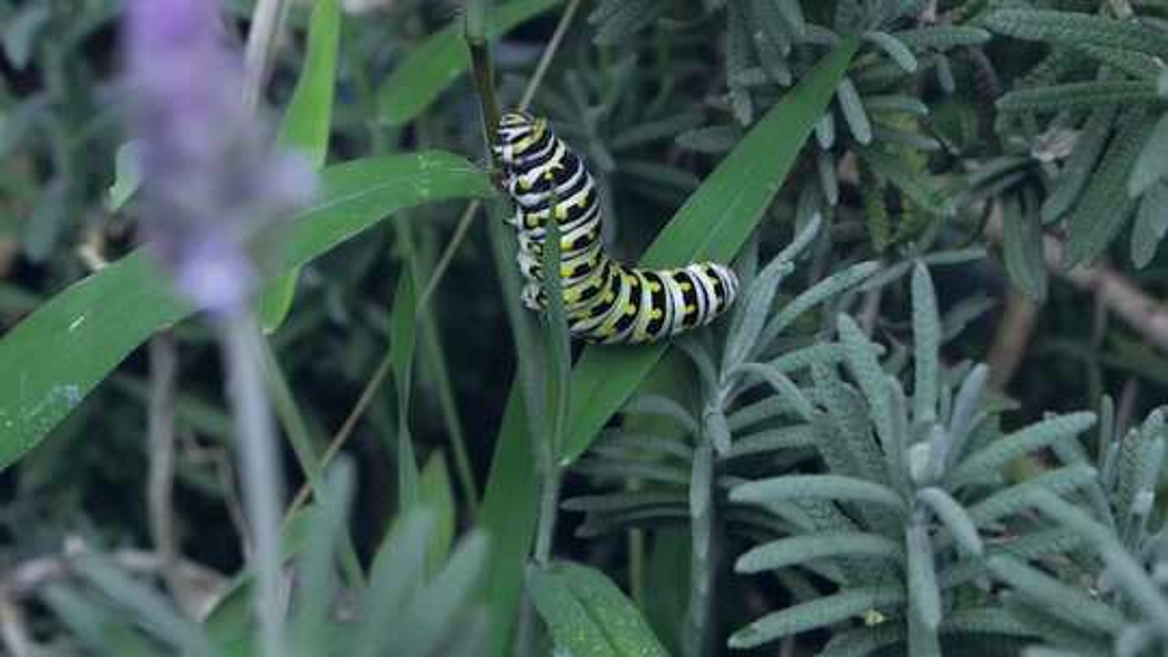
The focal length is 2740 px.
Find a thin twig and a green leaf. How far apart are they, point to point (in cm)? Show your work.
Thin twig: at (163, 463), depth ≈ 47.7 cm
Green leaf: at (706, 236), depth ≈ 40.2 cm
Gap across the image ≈ 9.9 cm
Depth gap = 47.7 - 40.2 = 7.5 cm
Total distance = √(gap across the image² + depth gap²) = √(9.9² + 7.5²) = 12.4 cm
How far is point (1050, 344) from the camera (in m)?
0.48
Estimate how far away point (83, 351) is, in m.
0.38
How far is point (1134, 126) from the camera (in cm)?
39.1
